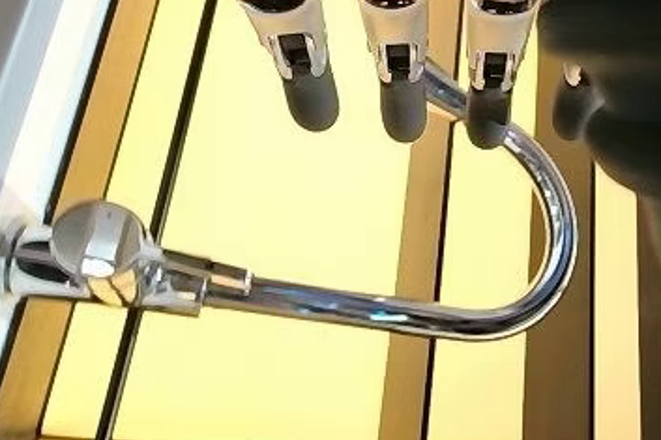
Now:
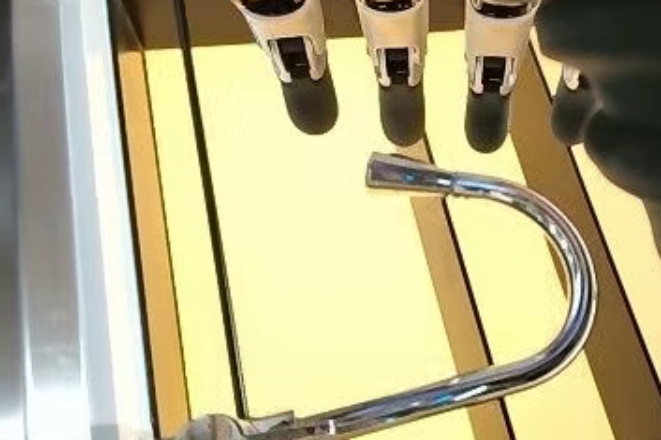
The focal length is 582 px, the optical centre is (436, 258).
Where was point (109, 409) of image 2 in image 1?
[0, 164]
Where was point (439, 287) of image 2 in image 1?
[407, 223]
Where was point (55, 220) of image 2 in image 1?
out of view
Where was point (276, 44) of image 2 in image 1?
on the gripper
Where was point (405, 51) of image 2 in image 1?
on the gripper
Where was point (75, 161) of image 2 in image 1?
out of view
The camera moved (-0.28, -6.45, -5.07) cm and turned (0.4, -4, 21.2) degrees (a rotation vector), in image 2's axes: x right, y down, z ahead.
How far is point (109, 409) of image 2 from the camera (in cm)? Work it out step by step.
In image 1: (0, 164)
Lens distortion: small
With the camera's turn undone = (0, 164) rotated by (-0.4, 4, -21.2) degrees = (56, 321)
Disparity in y = 321 - 409 = -88 px
Pixels from centre = 321 - 258 = 63 px
Depth = (focal length × move down - pixels from centre × move ahead) / disparity = (582 × (-6.45) - 63 × (-5.07)) / (-88) = (-3753.9 - (-319.41)) / (-88) = -3434.49 / (-88) = 39.0 cm
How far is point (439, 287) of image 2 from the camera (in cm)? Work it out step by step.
In image 1: (407, 223)
Lens distortion: small
With the camera's turn undone = (407, 223) rotated by (-0.4, 4, -21.2) degrees = (437, 232)
Disparity in y = 232 - 287 = -55 px
Pixels from centre = 232 - 258 = -26 px
Depth = (focal length × move down - pixels from centre × move ahead) / disparity = (582 × (-6.45) - (-26) × (-5.07)) / (-55) = (-3753.9 - 131.82) / (-55) = -3885.72 / (-55) = 70.6 cm
